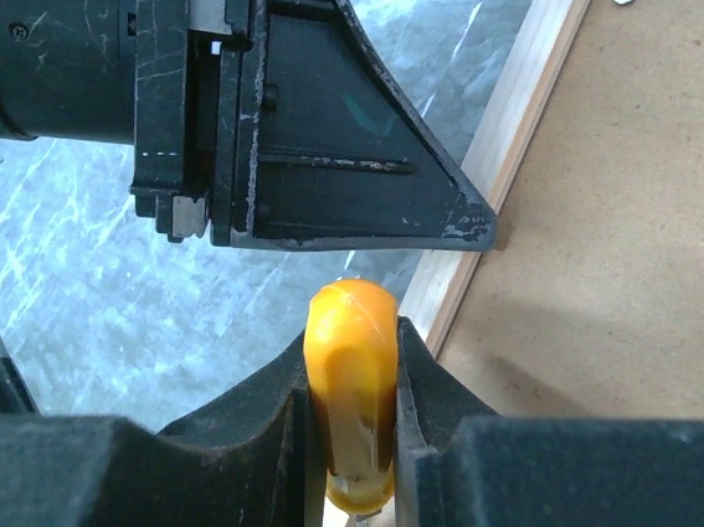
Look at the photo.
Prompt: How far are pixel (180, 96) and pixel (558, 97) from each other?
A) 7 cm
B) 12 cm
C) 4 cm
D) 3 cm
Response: B) 12 cm

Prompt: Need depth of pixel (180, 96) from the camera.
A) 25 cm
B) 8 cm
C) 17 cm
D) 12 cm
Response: D) 12 cm

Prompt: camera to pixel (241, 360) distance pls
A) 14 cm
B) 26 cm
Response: B) 26 cm

